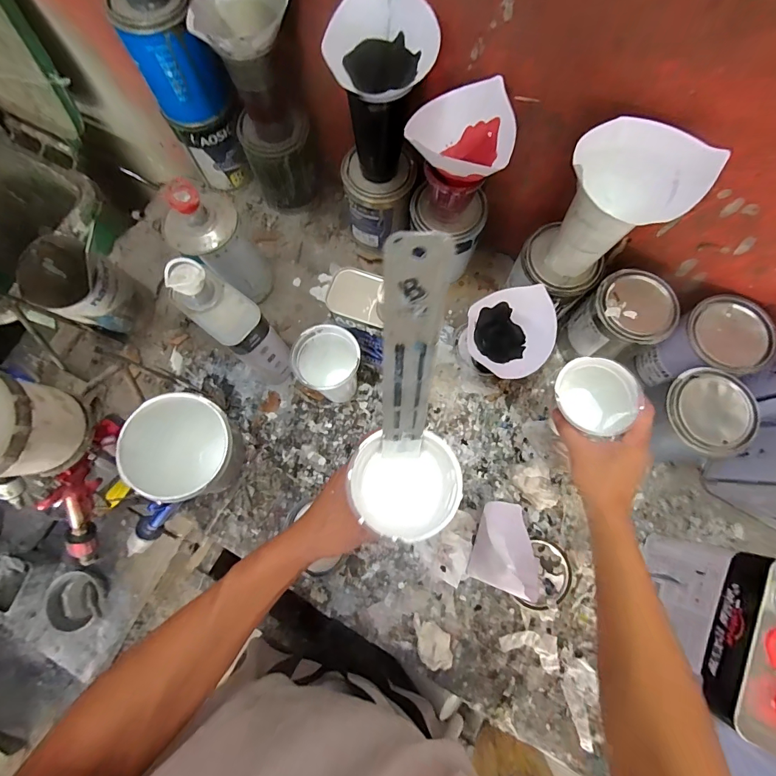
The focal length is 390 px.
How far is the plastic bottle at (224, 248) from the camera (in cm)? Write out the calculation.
Edge pixels: (163, 197), (269, 266)
Physical size ≈ 18.4 cm
Apparent size = sqrt((269 - 163)^2 + (266 - 197)^2) = 126 px
Depth = focal length * physical size / apparent size = 390 * 18.4 / 126 = 57.0 cm
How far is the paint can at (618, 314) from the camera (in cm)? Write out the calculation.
Edge pixels: (558, 343), (676, 296)
Physical size ≈ 18.5 cm
Apparent size = sqrt((676 - 558)^2 + (343 - 296)^2) = 127 px
Depth = focal length * physical size / apparent size = 390 * 18.5 / 127 = 56.8 cm
